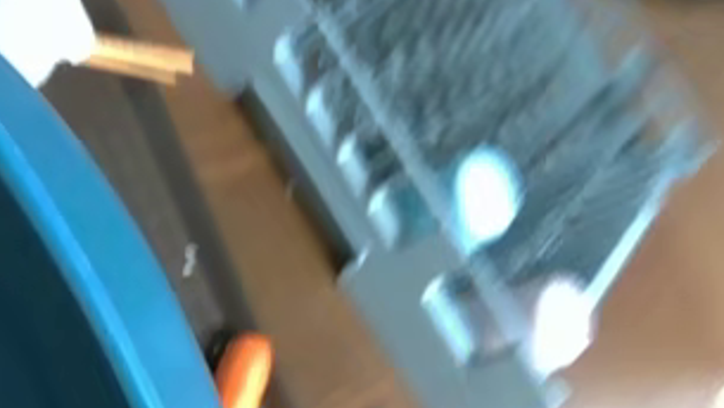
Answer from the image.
Range to the surface at (312,278)? A rough figure will do.
Its depth is about 54 cm.
is the surface at (594,352) behind the surface at (217,79) depth-wise
Yes or no?
Yes.
From the camera's point of view, is the surface at (637,278) or the surface at (525,202) farther away?
The surface at (637,278) is the more distant one.
Need depth of the surface at (492,43) from the camera. A rough figure will do.
Approximately 81 cm.
Estimate the distance that separates the surface at (217,79) and the surface at (525,202). A rough figure will do.
Close to 32 cm.
Please determine how far apart the surface at (594,352) and the surface at (15,368) are. A rough figure will do.
My estimate is 73 cm.
Compute the depth of the surface at (15,368) in camera coordinates. A rough figure will do.
11 cm or so.
If I drew a straight line from the surface at (312,278) to the surface at (492,43), how long would it be? A rough figure will do.
The distance is about 38 cm.
